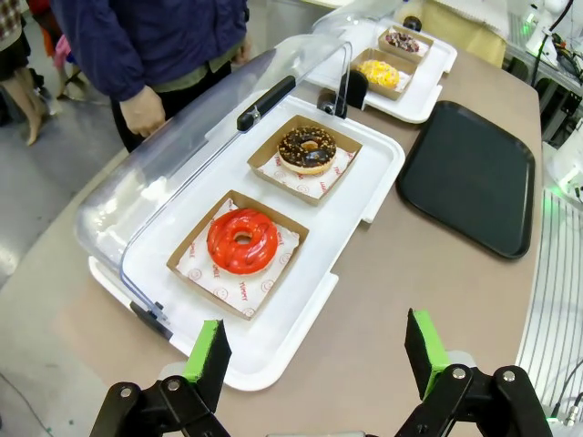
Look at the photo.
Does point (x=517, y=81) lie farther from the camera than point (x=312, y=321)?
A. Yes B. No
A. Yes
For this image, determine the depth of point (x=278, y=13).
A. 1.276 m B. 0.772 m C. 3.487 m D. 2.109 m
A. 1.276 m
Which is at a greater distance from the camera, point (x=50, y=269) or point (x=379, y=149)?
A. point (x=379, y=149) B. point (x=50, y=269)
B. point (x=50, y=269)
Point (x=234, y=13) vs point (x=311, y=423): is the first one farther from the camera?
A. Yes B. No
A. Yes
Point (x=379, y=149) is how far from point (x=278, y=13)?
A. 0.153 m B. 0.301 m C. 1.159 m D. 0.590 m
C. 1.159 m
